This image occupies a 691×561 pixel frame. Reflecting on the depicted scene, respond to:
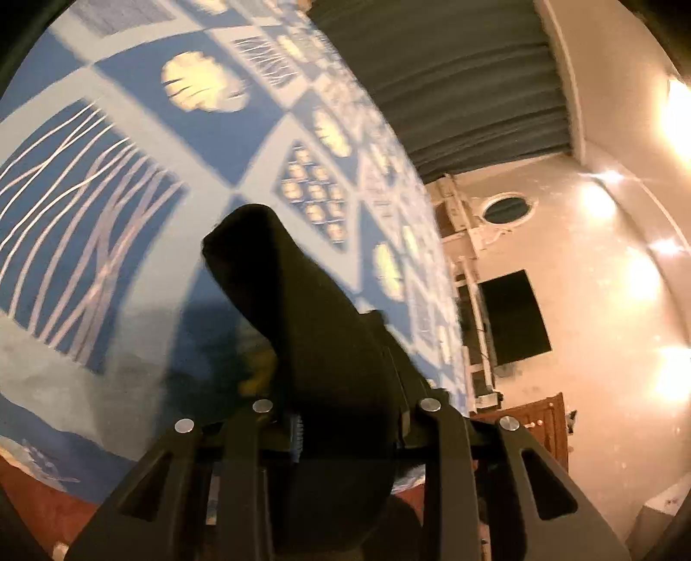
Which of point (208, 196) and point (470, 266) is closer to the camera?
point (208, 196)

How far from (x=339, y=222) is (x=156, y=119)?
0.978 ft

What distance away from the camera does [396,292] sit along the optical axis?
539mm

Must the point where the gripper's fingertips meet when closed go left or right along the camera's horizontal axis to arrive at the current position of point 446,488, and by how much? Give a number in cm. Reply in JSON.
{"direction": "right", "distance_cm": 2.4}

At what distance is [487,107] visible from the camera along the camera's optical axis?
2203 mm

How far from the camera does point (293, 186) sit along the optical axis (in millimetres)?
320

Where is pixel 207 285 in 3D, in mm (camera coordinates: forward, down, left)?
(179, -3, 101)

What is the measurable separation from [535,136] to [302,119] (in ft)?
12.080

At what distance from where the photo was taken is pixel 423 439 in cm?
6.8

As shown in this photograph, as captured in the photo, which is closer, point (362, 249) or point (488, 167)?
point (362, 249)

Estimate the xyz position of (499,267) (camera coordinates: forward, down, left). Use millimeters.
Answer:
(2449, -239, -1636)

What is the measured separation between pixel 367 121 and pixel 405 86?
79.89 inches

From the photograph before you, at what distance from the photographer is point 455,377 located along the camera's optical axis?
0.880 m

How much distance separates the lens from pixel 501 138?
8.253 feet

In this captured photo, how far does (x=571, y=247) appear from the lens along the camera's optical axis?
2.032 m

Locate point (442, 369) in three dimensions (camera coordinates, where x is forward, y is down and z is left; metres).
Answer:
(0.727, 0.235, -0.291)

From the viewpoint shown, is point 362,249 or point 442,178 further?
point 442,178

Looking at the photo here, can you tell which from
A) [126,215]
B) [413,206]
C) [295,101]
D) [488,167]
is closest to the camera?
[126,215]

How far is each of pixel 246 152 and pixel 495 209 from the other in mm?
3395

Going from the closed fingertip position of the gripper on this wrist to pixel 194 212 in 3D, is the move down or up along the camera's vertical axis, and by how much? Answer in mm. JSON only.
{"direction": "up", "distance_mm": 96}

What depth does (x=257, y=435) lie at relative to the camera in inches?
2.54

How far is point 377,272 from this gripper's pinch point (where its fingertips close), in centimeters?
35.8

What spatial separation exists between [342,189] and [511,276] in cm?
229.7

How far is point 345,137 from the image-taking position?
0.574m

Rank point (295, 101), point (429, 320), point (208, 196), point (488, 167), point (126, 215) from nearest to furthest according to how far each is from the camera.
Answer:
point (126, 215) → point (208, 196) → point (295, 101) → point (429, 320) → point (488, 167)

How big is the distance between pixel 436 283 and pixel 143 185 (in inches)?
38.20

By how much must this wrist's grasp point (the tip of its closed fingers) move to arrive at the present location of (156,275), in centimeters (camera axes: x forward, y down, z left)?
(1.2, -4.4, 12.3)
